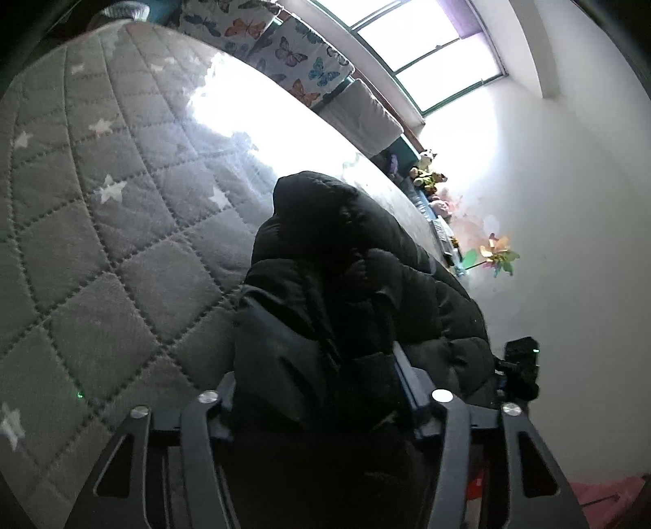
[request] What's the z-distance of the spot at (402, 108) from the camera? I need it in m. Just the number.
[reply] 2.63
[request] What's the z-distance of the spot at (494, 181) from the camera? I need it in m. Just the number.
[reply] 2.13
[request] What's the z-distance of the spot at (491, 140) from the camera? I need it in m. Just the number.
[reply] 2.16
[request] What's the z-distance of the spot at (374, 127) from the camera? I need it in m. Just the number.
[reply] 2.02
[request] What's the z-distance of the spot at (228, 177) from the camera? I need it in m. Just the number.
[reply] 0.21
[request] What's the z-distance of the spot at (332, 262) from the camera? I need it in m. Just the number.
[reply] 0.13
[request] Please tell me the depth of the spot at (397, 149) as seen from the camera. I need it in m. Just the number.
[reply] 2.48
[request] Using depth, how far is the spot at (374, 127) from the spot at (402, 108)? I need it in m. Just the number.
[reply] 1.17
